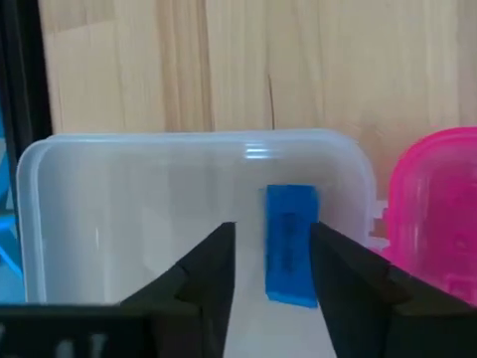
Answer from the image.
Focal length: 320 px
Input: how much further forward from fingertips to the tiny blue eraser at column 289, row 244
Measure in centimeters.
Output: 0.6 centimeters
